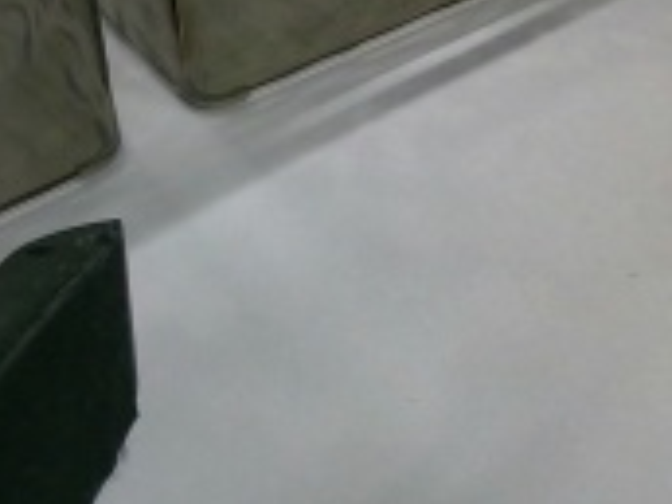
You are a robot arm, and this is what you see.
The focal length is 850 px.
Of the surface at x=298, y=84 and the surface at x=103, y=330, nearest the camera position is the surface at x=103, y=330.
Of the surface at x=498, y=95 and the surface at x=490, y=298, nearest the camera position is the surface at x=490, y=298.
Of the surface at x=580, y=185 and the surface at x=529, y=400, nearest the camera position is the surface at x=529, y=400.
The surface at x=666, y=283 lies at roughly eighteen centimetres from the camera.
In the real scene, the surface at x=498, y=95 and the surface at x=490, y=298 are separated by seven centimetres, point to point.
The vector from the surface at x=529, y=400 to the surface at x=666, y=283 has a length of five centimetres.
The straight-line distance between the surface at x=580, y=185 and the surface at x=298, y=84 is eight centimetres.
